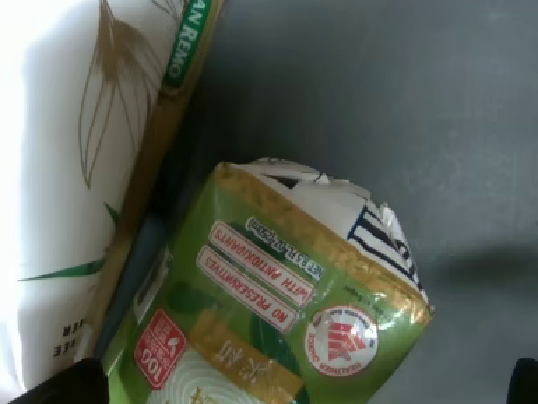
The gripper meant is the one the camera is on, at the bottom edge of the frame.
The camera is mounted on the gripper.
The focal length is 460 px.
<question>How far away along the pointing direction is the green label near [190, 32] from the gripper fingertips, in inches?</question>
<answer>1.9 in.</answer>
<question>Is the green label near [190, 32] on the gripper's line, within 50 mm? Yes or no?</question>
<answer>No.</answer>
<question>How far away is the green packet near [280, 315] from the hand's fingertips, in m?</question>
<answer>0.016 m.</answer>
